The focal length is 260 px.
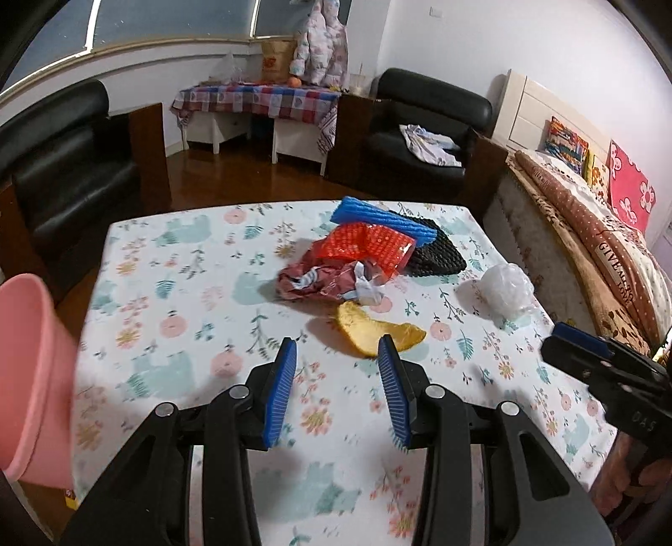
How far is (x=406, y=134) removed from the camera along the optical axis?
120.2 cm

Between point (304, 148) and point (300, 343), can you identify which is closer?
point (300, 343)

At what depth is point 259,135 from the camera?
1875 millimetres

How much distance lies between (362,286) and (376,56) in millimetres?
1950

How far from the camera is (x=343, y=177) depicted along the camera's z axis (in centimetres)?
140.3

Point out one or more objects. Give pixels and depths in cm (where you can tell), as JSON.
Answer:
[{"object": "red mesh bag", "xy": [370, 248]}, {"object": "yellow peel", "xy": [374, 332]}, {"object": "blue foam sleeve", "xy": [382, 219], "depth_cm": 20.4}, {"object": "flowered tablecloth", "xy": [168, 294], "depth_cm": 19.3}, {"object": "pink bin", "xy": [34, 378]}, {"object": "crumpled red wrapper", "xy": [328, 277], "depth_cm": 19.2}]

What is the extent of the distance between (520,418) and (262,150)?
6.706ft

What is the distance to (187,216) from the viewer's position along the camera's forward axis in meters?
0.253

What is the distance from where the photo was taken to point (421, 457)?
0.137 metres

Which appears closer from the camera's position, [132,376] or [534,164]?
[132,376]

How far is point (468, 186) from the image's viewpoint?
3.733ft

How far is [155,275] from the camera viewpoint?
202 millimetres

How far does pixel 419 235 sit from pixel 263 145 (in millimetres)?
1980

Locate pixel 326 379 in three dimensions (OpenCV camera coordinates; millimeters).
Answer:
(-8, 73, 173)

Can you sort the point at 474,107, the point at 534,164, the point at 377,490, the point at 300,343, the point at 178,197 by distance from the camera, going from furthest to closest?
the point at 474,107 > the point at 178,197 > the point at 534,164 > the point at 300,343 > the point at 377,490

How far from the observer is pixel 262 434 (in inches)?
2.55

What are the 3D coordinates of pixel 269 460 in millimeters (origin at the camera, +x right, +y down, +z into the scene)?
(-41, 112, 126)

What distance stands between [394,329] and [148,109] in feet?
3.801
